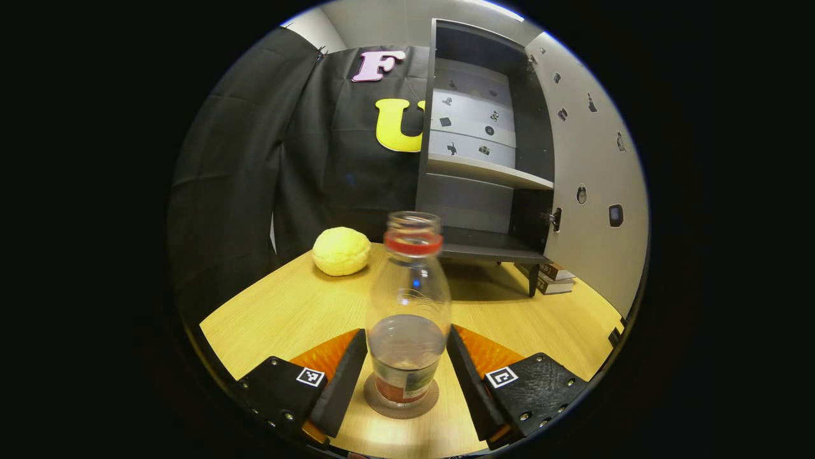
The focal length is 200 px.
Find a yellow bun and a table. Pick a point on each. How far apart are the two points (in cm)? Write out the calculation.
Yellow bun: pixel (341, 251), depth: about 47.2 cm
Table: pixel (286, 319), depth: about 29.1 cm
Gap across the image: about 14.1 cm
Depth gap = 47.2 - 29.1 = 18.1 cm
Total distance = sqrt(gap across the image^2 + depth gap^2) = sqrt(14.1^2 + 18.1^2) = 22.9 cm
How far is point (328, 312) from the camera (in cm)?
34.5
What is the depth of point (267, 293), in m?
0.356
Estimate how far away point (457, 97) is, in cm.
57.2
